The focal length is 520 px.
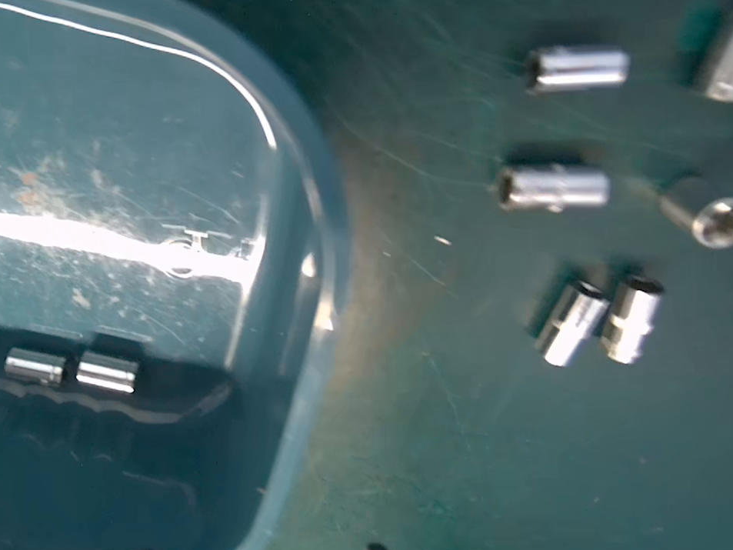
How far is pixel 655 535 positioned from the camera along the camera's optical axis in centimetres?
26.1

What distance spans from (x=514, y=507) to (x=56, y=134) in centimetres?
23.2

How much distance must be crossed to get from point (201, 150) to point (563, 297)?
0.13m

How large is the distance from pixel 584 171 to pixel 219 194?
107 millimetres

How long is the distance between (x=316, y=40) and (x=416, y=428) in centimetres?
14.2

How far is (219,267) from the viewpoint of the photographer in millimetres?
172

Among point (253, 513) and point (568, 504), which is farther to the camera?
point (568, 504)

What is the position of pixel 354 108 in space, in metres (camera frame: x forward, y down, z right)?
(0.160, -0.046, -0.006)

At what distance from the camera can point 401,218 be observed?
17.7cm

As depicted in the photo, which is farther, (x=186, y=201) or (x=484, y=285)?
(x=484, y=285)

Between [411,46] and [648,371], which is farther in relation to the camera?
[648,371]

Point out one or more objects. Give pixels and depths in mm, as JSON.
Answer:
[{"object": "storage box", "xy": [111, 121], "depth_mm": 147}]

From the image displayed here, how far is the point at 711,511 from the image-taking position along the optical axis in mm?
256

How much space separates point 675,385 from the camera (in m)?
0.22

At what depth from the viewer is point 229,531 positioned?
0.15 m

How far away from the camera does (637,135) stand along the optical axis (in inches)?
6.95

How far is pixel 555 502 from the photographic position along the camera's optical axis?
24.6 cm

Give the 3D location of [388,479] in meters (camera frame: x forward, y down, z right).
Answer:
(0.230, 0.084, 0.007)
